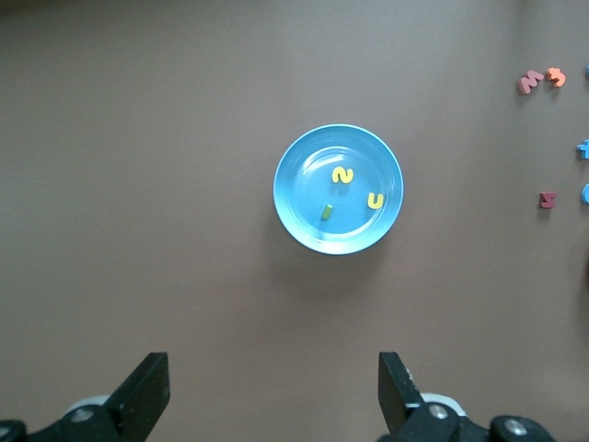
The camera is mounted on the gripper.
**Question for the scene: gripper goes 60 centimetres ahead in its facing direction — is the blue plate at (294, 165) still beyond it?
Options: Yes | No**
No

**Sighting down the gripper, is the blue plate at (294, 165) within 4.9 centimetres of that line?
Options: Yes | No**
No

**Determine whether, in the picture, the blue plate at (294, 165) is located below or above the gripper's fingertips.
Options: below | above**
above

